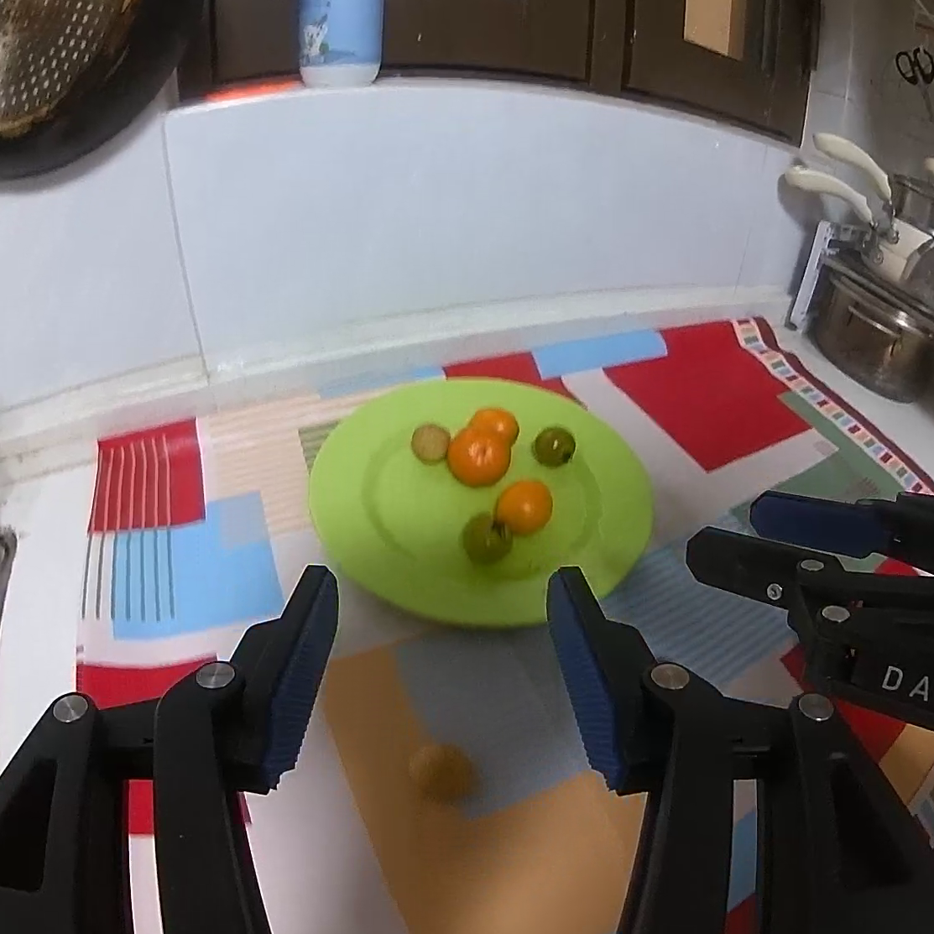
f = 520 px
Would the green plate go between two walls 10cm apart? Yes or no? No.
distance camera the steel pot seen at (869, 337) Approximately 45.3cm.
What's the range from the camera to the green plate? Approximately 31.4cm.
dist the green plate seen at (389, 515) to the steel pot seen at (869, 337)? Approximately 59.2cm.
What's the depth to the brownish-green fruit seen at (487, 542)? Approximately 27.4cm.
